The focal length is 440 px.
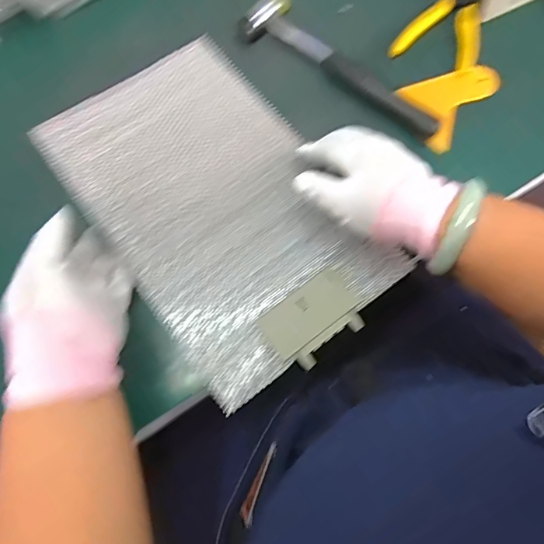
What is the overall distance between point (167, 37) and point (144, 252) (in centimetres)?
33.5

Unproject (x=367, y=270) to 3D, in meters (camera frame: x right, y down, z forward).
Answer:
(0.083, -0.002, 0.383)

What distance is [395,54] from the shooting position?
46.2cm

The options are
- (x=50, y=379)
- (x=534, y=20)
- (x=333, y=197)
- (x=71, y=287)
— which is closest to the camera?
(x=50, y=379)

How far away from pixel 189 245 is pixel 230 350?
105mm

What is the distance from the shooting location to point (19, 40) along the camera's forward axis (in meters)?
0.51

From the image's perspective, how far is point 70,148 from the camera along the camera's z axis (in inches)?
16.87

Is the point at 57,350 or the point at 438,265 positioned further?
the point at 438,265

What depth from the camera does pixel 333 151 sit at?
359mm

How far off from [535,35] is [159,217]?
0.49 m

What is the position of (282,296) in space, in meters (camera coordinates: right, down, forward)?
(0.009, 0.021, 0.386)

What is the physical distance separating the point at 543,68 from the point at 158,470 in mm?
634

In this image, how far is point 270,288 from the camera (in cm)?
38.9

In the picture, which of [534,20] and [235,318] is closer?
[235,318]

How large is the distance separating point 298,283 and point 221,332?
79mm

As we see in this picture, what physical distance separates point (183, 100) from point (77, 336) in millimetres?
277

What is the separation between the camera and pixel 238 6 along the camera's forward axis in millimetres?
568

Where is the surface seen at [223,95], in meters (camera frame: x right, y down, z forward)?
(-0.049, -0.179, 0.450)

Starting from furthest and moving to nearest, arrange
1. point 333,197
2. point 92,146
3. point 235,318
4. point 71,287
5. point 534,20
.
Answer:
point 534,20
point 92,146
point 235,318
point 333,197
point 71,287

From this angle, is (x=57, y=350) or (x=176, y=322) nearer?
(x=57, y=350)

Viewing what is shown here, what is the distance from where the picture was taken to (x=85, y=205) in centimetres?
40.3

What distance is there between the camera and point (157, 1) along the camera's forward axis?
1.827ft

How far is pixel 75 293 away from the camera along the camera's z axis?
0.30 metres
